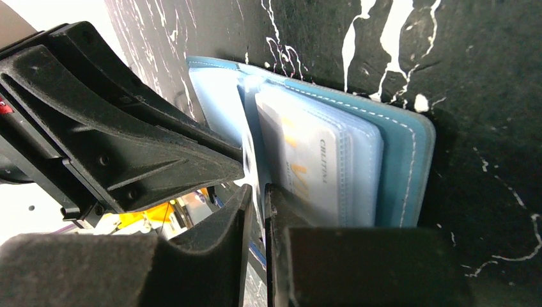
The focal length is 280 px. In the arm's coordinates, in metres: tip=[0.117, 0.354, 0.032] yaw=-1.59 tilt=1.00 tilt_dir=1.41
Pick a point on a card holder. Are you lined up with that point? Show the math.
Card holder: at (405, 128)
Spot straight below the gripper: (283, 175)
Gap right in the image ~ 0.057 m
Gap up in the image ~ 0.071 m
Image right, in the arm's axes = (cos(yaw), sin(yaw)) = (cos(-1.59), sin(-1.59)) = (-0.019, -1.000)
Image up, in the arm's axes = (-sin(yaw), cos(yaw)) = (1.000, -0.019)
Move = gap right * image right + gap up * image up = 0.057 * (-0.019, -1.000) + 0.071 * (1.000, -0.019) = (0.070, -0.058) m
New position = tip + move = (0.117, 0.354) + (0.070, -0.058) = (0.187, 0.296) m
Distance to move = sqrt(0.070**2 + (-0.058)**2) = 0.091 m
Lined up (within 0.02 m)? 0.091 >= 0.02, so no
